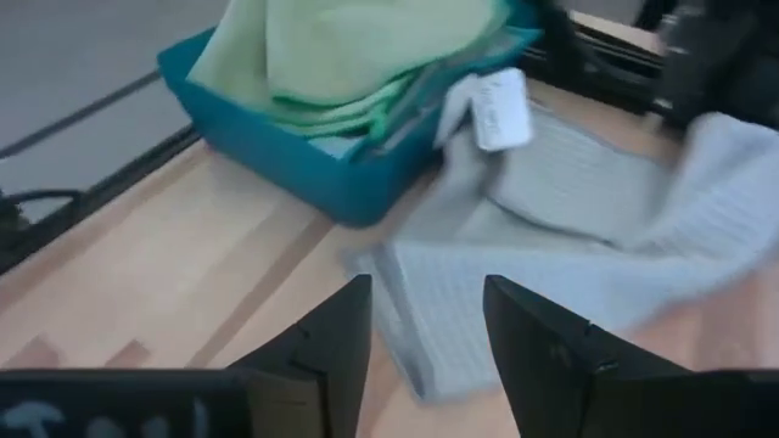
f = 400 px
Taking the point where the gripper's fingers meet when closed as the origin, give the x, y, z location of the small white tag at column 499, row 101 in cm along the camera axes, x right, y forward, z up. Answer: (6.2, 15.4, 9.9)
